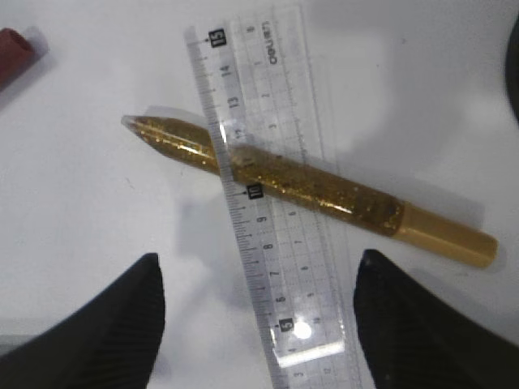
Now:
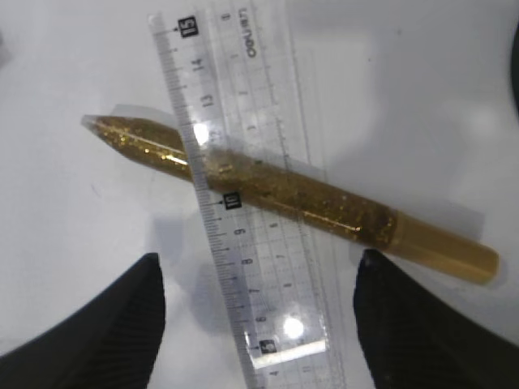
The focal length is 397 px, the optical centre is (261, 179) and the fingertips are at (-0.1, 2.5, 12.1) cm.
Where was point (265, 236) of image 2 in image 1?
[284, 223]
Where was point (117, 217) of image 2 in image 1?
[150, 207]
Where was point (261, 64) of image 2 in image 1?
[281, 70]
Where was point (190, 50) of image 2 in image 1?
[218, 58]
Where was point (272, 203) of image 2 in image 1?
[291, 194]
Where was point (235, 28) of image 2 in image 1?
[259, 39]
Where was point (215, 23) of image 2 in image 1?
[241, 35]
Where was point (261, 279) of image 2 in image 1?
[280, 262]
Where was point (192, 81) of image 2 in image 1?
[220, 85]
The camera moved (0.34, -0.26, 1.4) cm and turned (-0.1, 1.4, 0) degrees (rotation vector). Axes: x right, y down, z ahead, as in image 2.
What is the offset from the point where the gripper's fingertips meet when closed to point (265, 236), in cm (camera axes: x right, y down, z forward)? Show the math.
Match in image 1: (284, 223)
Lens distortion: small
With the camera's turn undone = (284, 223) rotated by (0.1, -1.4, 0) degrees = (274, 222)
Disparity in y = 222 - 236 = -14 px
Pixels from centre = 222 - 179 = 43 px
Depth = (focal length · move down - pixels from centre · move ahead) / disparity = (397 · (-0.26) - 43 · 1.4) / (-14) = (-103.22 - 60.2) / (-14) = -163.42 / (-14) = 11.7 cm
Right of the camera = (x - centre x) · depth / focal length = (265 - 261) · 11.7 / 397 = 0.1 cm
Down from the camera = (y - centre y) · depth / focal length = (236 - 179) · 11.7 / 397 = 1.7 cm
From the fingertips = (right, down, depth) - fingertips = (0.1, 1.7, 11.7) - (-0.1, 2.5, 12.1) = (0.2, -0.8, -0.4) cm
Between the fingers? maybe
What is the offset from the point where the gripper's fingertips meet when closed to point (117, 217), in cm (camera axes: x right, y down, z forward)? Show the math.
Match in image 1: (150, 207)
Lens distortion: small
With the camera's turn undone = (150, 207) rotated by (0.1, -1.4, 0) degrees = (139, 207)
Disparity in x = 139 - 117 = 22 px
Pixels from centre = 139 - 261 = -122 px
Depth = (focal length · move right - pixels from centre · move ahead) / disparity = (397 · 0.34 - (-122) · 1.4) / 22 = (134.98 - (-170.8)) / 22 = 305.78 / 22 = 13.9 cm
Right of the camera = (x - centre x) · depth / focal length = (117 - 261) · 13.9 / 397 = -5.0 cm
Down from the camera = (y - centre y) · depth / focal length = (217 - 179) · 13.9 / 397 = 1.3 cm
From the fingertips = (right, down, depth) - fingertips = (-5.0, 1.3, 13.9) - (-0.1, 2.5, 12.1) = (-4.9, -1.2, 1.8) cm
Between the fingers? no
